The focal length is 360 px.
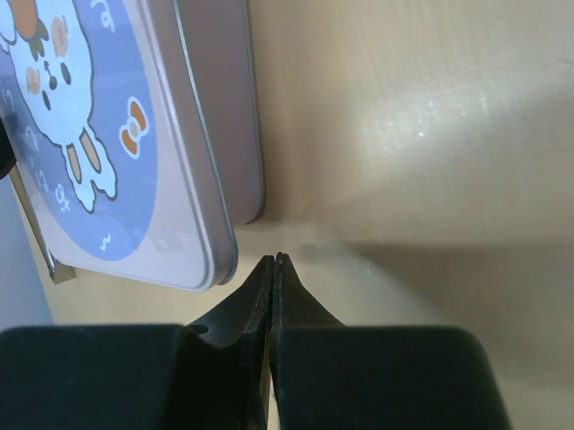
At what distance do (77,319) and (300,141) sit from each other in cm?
52.2

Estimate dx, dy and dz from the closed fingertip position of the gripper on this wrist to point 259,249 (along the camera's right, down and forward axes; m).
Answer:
(-0.011, -0.002, 0.044)

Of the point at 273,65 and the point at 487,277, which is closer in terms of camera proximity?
the point at 487,277

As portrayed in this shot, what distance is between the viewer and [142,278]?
17.0 cm

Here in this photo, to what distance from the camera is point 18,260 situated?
2.172 ft

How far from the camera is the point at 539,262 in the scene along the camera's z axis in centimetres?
10.5

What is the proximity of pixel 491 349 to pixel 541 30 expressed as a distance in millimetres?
98

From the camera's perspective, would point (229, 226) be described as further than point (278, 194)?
No

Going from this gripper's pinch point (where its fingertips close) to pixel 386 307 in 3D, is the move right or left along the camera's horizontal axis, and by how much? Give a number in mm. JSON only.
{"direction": "right", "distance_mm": 45}

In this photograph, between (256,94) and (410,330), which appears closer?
(410,330)

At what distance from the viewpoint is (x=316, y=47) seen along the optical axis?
13.9 centimetres

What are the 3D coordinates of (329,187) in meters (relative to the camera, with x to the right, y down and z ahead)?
(0.017, -0.013, 0.151)

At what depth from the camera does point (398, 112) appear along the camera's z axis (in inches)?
4.85

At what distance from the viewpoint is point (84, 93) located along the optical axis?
0.150 metres

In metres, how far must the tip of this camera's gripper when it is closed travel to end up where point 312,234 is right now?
0.025

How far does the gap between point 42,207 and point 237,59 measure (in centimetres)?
16.8

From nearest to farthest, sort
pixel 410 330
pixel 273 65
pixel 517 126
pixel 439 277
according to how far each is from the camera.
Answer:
1. pixel 410 330
2. pixel 517 126
3. pixel 439 277
4. pixel 273 65

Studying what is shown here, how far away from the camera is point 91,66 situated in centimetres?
14.0

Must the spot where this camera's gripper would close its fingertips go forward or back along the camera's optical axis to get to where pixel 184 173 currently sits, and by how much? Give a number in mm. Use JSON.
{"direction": "back", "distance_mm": 25}

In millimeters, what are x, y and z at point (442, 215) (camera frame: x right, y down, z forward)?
(53, -1, 121)

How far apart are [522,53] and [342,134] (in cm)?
6.3

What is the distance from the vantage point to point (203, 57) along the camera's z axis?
13.3 centimetres

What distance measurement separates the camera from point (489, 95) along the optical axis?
103mm

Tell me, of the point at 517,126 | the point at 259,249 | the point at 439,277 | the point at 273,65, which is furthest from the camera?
the point at 259,249

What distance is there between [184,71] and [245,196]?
6.1cm

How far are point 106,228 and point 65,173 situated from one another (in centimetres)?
4.1

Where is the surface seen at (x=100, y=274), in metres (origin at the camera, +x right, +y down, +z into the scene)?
(-0.212, 0.064, 0.397)
